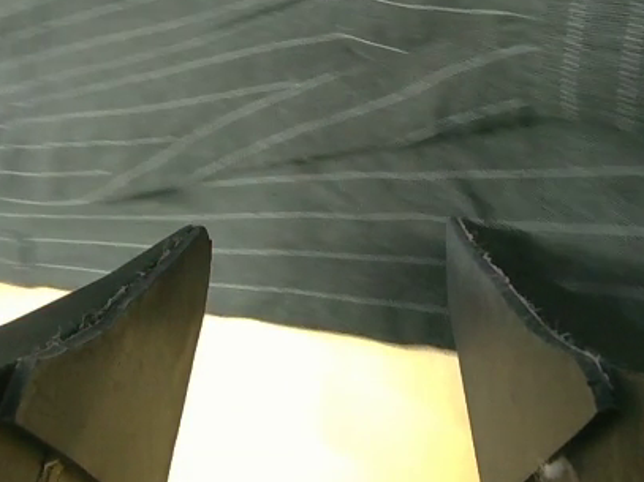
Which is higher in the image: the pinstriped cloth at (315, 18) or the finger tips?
In the image, the pinstriped cloth at (315, 18) appears higher than the finger tips.
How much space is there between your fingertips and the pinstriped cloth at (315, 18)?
Distance is 6.3cm.
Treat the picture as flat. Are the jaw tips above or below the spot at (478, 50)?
In the picture, the jaw tips are below the spot at (478, 50).
